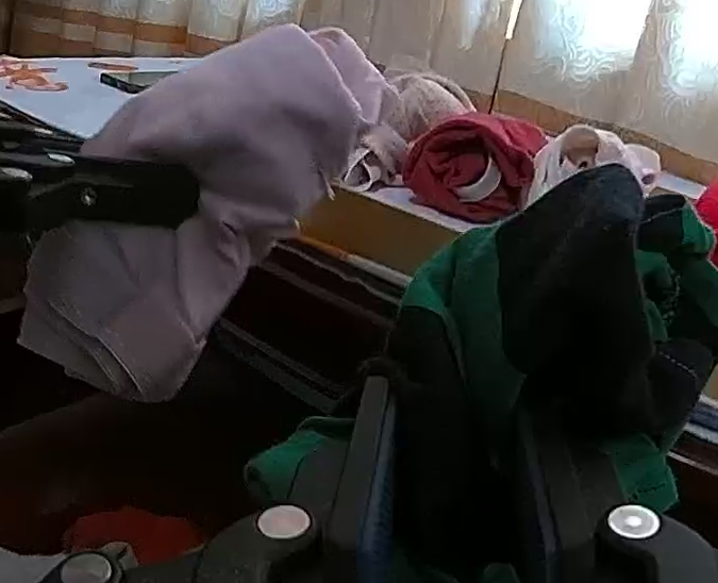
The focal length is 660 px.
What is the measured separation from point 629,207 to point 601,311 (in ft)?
0.062

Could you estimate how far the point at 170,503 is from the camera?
0.327m

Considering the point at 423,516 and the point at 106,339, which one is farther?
the point at 106,339

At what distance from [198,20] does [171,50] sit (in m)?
0.078

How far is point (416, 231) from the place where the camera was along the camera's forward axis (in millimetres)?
257

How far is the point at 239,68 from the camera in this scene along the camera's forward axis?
185mm

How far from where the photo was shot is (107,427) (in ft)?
1.225

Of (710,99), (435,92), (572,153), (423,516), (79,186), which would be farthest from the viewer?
(710,99)

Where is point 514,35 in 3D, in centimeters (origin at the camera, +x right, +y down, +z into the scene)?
(18.5, -31.1, 73.5)

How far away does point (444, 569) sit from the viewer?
0.319 ft

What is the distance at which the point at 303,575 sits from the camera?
0.075m

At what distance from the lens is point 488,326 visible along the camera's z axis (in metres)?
0.107

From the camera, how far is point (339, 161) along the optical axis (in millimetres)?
192

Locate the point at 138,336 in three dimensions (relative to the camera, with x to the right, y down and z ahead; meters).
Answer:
(-0.064, 0.014, 0.183)

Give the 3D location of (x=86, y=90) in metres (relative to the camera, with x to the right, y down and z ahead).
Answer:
(-0.240, -0.165, 0.510)

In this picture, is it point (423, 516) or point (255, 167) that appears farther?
point (255, 167)

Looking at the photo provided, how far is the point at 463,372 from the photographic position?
0.353ft

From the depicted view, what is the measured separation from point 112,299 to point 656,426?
0.148 meters

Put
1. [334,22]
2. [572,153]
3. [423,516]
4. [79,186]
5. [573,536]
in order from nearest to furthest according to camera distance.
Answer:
[573,536] < [423,516] < [79,186] < [572,153] < [334,22]

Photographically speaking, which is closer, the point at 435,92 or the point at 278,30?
the point at 278,30

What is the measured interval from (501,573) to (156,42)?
1091 mm

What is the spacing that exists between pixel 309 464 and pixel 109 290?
113 mm

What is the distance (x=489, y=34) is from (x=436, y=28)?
0.250 feet
